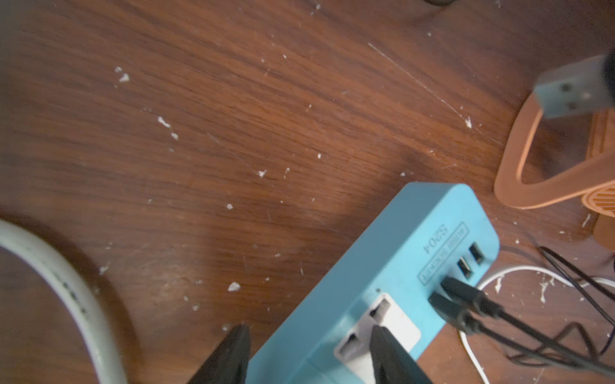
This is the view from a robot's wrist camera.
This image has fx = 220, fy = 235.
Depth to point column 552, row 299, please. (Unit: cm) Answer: 19.3
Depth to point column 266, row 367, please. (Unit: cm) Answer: 9.6
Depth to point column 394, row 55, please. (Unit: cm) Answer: 13.1
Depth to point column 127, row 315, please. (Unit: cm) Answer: 9.0
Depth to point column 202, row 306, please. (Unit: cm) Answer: 10.0
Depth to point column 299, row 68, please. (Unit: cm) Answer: 11.2
